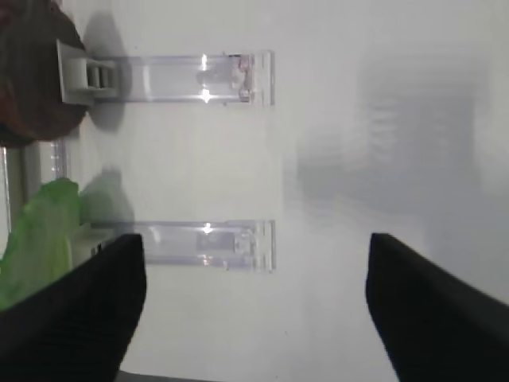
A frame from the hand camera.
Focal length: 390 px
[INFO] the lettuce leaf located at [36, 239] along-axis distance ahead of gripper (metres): 0.107
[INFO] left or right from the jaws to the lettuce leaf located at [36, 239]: left
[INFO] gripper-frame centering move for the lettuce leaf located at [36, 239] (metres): left by 0.135, then down by 0.055
